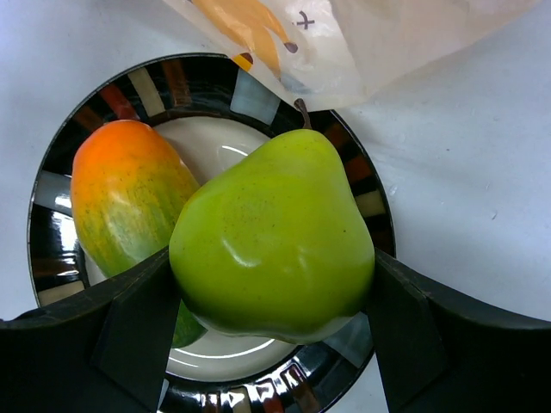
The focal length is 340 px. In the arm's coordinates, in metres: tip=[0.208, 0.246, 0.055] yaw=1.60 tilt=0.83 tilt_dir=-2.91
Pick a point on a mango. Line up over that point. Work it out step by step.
Mango: pixel (121, 199)
Going straight down, the gripper lands at: (272, 252)
Error right in the image: about -0.064 m
Error up in the image: about 0.024 m
Image right, in the arm's axes = (cos(yaw), sin(yaw)) = (cos(1.60), sin(1.60)) = (-0.029, 1.000)
Image up, in the arm's axes = (-sin(yaw), cos(yaw)) = (-1.000, -0.029)
Move = error right * image right + error up * image up = -0.064 * (-0.029, 1.000) + 0.024 * (-1.000, -0.029) = (-0.022, -0.065) m
New position = tip + move = (0.208, 0.246) + (-0.022, -0.065) = (0.186, 0.181) m
Distance to move = sqrt((-0.022)^2 + (-0.065)^2) = 0.069 m
Lined up before the move (within 0.02 m)? 0.069 >= 0.02, so no
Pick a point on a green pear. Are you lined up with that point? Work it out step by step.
Green pear: pixel (272, 245)
Going straight down, the gripper lands at: (272, 252)
Error right in the image: about 0.012 m
Error up in the image: about 0.012 m
Image right, in the arm's axes = (cos(yaw), sin(yaw)) = (cos(1.60), sin(1.60)) = (-0.029, 1.000)
Image up, in the arm's axes = (-sin(yaw), cos(yaw)) = (-1.000, -0.029)
Move = error right * image right + error up * image up = 0.012 * (-0.029, 1.000) + 0.012 * (-1.000, -0.029) = (-0.012, 0.012) m
New position = tip + move = (0.208, 0.246) + (-0.012, 0.012) = (0.196, 0.258) m
Distance to move = sqrt((-0.012)^2 + 0.012^2) = 0.017 m
Lined up (within 0.02 m)? 0.017 < 0.02, so yes
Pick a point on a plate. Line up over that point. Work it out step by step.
Plate: pixel (179, 80)
Going straight down, the gripper lands at: (272, 252)
Error right in the image: about -0.057 m
Error up in the image: about 0.088 m
Image right, in the arm's axes = (cos(yaw), sin(yaw)) = (cos(1.60), sin(1.60)) = (-0.029, 1.000)
Image up, in the arm's axes = (-sin(yaw), cos(yaw)) = (-1.000, -0.029)
Move = error right * image right + error up * image up = -0.057 * (-0.029, 1.000) + 0.088 * (-1.000, -0.029) = (-0.086, -0.060) m
New position = tip + move = (0.208, 0.246) + (-0.086, -0.060) = (0.122, 0.186) m
Distance to move = sqrt((-0.086)^2 + (-0.060)^2) = 0.105 m
Lined up before the move (within 0.02 m)? 0.105 >= 0.02, so no
